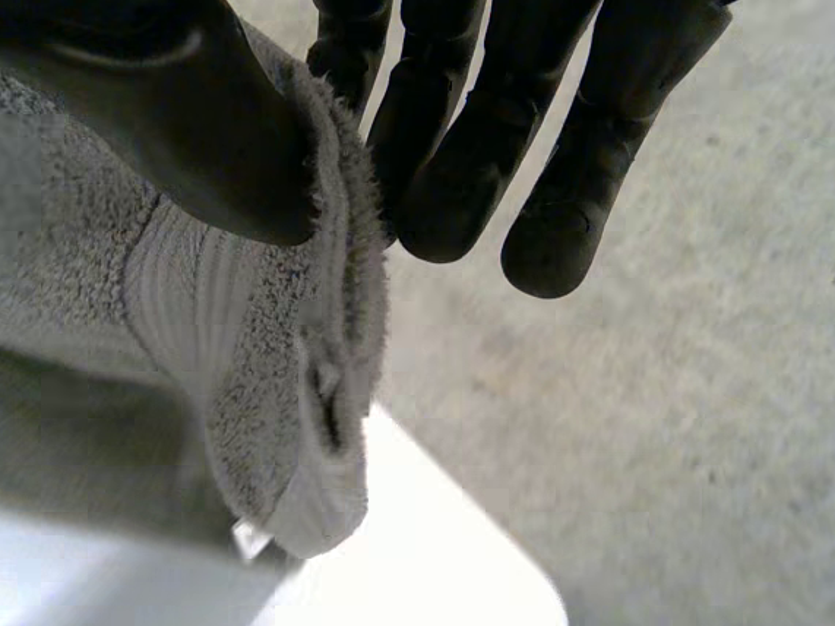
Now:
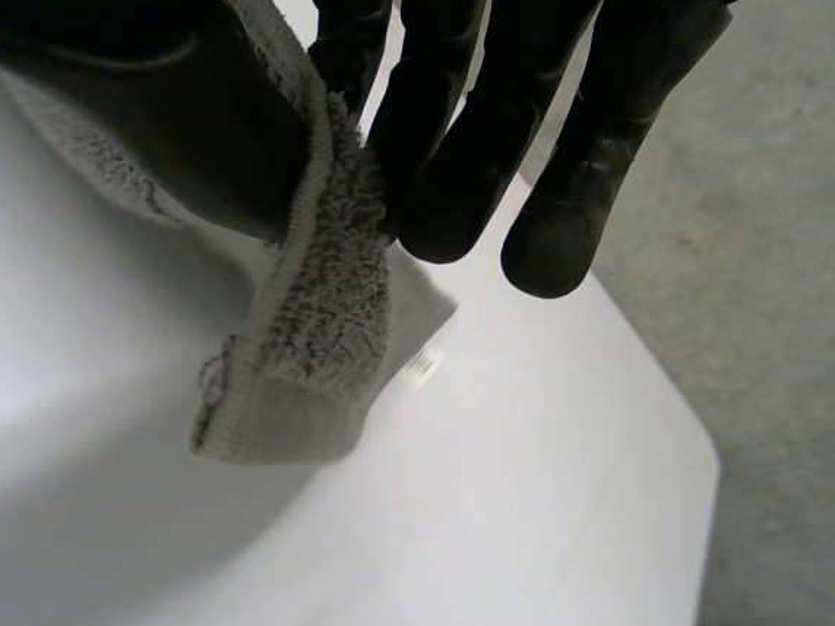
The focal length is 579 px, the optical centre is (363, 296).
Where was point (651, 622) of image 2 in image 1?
out of view
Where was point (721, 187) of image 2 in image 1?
[498, 328]
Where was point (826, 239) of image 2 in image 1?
[598, 364]
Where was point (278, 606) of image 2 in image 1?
out of view
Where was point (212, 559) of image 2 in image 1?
out of view
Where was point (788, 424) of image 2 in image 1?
[618, 553]
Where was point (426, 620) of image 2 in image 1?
out of view
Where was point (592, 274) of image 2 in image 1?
[401, 430]
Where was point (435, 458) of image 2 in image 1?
out of view
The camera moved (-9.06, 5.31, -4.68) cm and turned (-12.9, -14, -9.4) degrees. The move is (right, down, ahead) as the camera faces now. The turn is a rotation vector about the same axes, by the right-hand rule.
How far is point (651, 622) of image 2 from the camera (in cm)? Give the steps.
Match in image 1: out of view, so can't triangulate
Depth ~ 43.0 cm
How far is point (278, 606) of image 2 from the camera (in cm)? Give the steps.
Match in image 1: out of view, so can't triangulate
Depth ~ 25.7 cm
